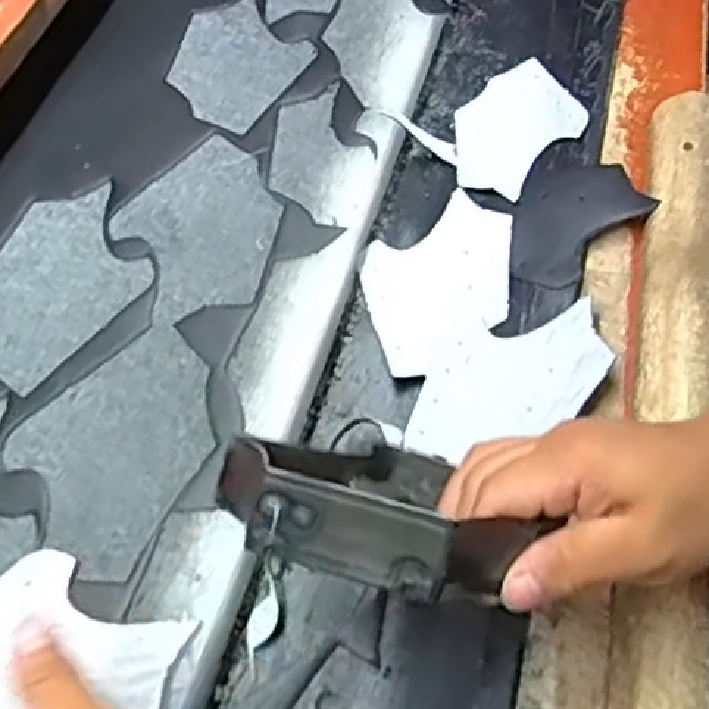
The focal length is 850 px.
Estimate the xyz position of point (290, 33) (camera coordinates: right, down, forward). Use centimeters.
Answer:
(-5.1, -25.0, 63.5)

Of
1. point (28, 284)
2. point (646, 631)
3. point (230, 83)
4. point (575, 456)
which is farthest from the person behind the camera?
point (230, 83)

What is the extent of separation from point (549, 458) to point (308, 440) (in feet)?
0.67

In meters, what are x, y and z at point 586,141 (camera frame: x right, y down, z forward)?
(0.165, -0.151, 0.574)

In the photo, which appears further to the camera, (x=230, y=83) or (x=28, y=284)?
(x=230, y=83)

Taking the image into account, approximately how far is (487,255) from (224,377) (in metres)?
0.18

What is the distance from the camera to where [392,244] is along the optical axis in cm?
57.8

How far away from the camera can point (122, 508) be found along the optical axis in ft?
1.57

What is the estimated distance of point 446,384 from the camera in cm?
51.7

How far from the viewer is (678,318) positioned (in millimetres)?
476

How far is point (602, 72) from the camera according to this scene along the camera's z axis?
609mm

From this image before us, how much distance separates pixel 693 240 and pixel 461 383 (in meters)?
0.17

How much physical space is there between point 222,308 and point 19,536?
15.3cm

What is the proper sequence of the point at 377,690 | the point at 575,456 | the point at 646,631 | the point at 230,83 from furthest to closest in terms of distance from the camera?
the point at 230,83 → the point at 377,690 → the point at 646,631 → the point at 575,456

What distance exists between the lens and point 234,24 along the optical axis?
25.42 inches

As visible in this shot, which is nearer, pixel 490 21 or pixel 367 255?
pixel 367 255

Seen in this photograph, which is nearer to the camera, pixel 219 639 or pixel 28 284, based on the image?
pixel 219 639

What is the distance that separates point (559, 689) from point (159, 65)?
0.49 meters

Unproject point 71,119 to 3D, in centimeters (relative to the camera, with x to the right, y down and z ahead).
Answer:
(-19.8, -16.8, 60.5)

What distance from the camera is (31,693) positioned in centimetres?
36.4

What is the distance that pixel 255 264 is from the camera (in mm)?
541

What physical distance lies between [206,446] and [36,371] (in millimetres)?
113

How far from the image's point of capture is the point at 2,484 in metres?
0.49
